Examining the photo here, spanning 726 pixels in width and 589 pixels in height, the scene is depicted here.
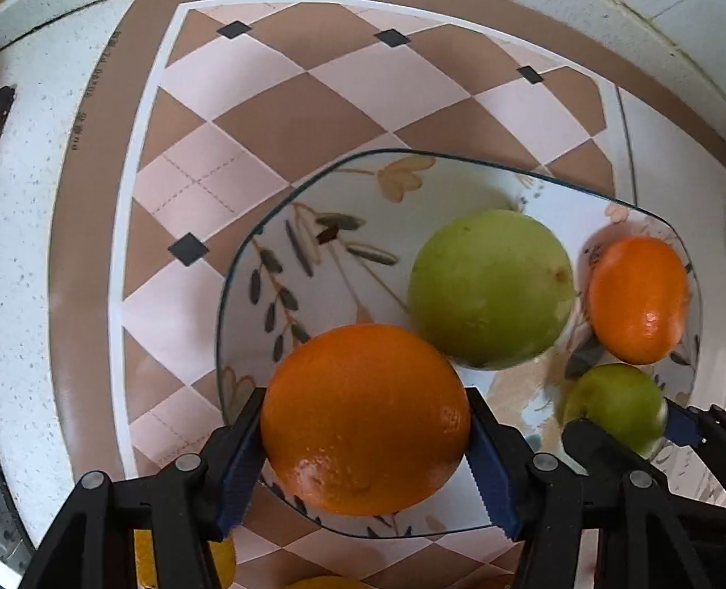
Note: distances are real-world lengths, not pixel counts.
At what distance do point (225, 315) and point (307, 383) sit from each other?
4.4 centimetres

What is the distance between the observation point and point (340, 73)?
0.142 metres

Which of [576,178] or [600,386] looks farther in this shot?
[576,178]

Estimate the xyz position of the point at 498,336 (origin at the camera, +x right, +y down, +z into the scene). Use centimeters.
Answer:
(3.8, 1.1, 9.1)

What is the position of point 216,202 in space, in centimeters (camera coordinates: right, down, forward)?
(-6.3, -4.0, 13.7)

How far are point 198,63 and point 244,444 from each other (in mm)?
172

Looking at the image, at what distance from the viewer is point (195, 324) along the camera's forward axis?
13.7cm

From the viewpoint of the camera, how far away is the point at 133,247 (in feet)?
0.433

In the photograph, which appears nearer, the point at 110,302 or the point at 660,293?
the point at 660,293

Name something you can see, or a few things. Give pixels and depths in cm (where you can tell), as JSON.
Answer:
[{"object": "orange", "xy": [364, 418], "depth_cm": 8.0}, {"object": "desk", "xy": [20, 234]}]

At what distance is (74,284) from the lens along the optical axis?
0.127 metres

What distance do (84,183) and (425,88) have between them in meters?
0.177

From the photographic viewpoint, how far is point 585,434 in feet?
0.374

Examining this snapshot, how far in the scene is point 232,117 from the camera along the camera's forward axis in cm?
13.6

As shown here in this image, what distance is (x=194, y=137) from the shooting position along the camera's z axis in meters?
0.134

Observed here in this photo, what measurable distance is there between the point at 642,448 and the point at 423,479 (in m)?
0.114

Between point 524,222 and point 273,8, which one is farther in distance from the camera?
point 273,8

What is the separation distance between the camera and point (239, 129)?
13.7 centimetres
